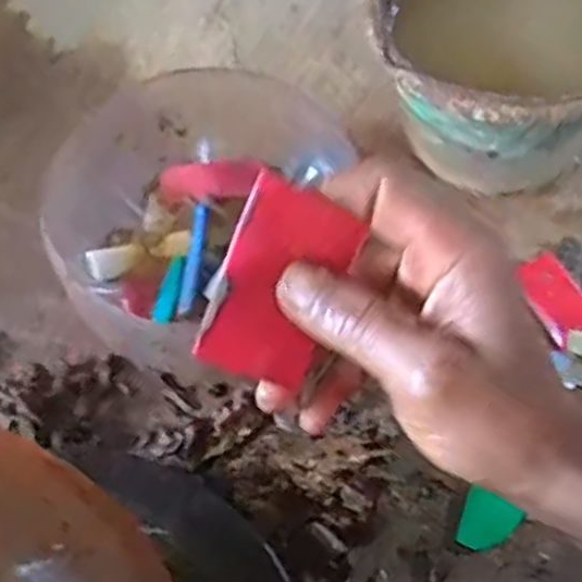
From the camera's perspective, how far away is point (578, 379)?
65.5 cm

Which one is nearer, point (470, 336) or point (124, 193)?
point (470, 336)

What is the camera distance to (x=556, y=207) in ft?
2.447

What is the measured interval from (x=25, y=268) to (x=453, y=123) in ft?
1.311

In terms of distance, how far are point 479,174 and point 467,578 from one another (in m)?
0.350

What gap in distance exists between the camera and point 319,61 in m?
0.859

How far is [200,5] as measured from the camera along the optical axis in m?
0.884

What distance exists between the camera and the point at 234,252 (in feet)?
0.966

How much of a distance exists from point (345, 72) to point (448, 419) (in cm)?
63.9

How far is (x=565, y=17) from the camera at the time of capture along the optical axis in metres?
0.780

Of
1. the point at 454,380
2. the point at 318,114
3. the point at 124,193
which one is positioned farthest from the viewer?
the point at 124,193

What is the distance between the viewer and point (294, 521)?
58.9cm

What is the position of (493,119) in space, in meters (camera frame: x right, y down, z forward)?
(0.148, -0.124, 0.598)

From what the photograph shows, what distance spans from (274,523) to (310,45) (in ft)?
1.677

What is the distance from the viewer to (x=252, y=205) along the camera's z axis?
0.292 meters

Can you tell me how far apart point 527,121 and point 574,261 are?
0.173 metres

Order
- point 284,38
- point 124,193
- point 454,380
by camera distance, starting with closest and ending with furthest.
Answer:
point 454,380, point 124,193, point 284,38

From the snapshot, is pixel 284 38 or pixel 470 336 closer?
pixel 470 336

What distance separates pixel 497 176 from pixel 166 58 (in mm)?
343

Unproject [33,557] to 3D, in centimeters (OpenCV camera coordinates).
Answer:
(-8.7, 9.1, 26.7)

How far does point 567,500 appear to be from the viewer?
28.5cm

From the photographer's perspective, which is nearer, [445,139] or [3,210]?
[445,139]

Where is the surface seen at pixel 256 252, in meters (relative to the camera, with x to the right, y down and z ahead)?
(-0.012, -0.013, 0.295)
